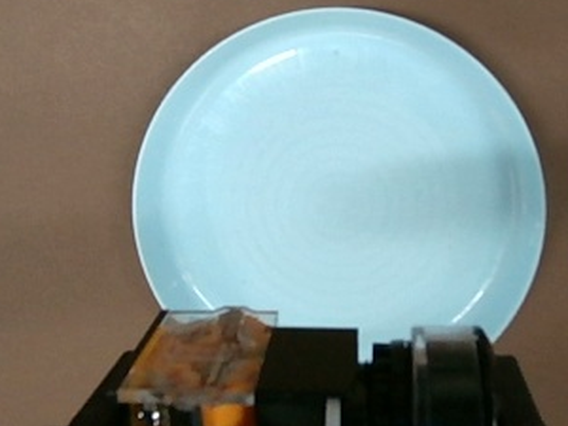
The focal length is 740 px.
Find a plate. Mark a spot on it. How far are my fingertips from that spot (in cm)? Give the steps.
Where the fingertips would meet: pixel (317, 408), depth ≈ 16.4 cm
Plate: pixel (339, 175), depth ≈ 33.8 cm
Forward = object depth - fingertip depth = 33.8 - 16.4 = 17.4 cm
Right of the fingertips ≈ -0.1 cm
Down from the fingertips ≈ -4.2 cm
Total distance = sqrt(forward^2 + right^2 + down^2) = sqrt(17.4^2 + (-0.1)^2 + (-4.2)^2) = 17.9 cm
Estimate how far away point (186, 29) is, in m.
0.333
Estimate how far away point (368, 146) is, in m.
0.336
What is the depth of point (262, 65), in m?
0.329
